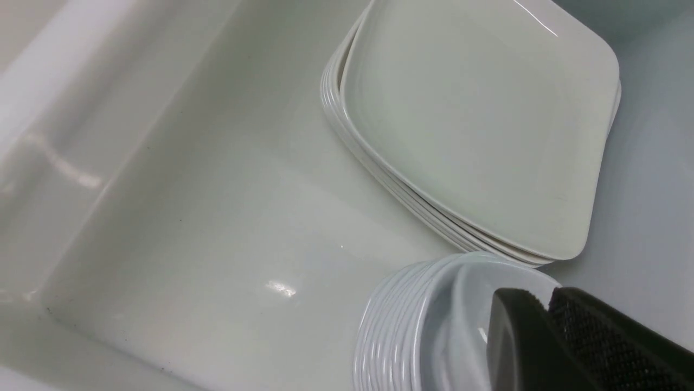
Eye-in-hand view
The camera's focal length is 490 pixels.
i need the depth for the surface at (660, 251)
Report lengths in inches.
Roughly 13.6 in from the viewpoint.
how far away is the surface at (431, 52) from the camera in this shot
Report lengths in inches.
Depth: 16.0 in.
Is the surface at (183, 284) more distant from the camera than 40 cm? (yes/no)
No.
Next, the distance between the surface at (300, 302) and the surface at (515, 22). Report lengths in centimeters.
Around 31.6 cm.
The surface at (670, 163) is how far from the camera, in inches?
About 14.9 in.
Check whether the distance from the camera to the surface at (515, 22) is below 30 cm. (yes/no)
No.
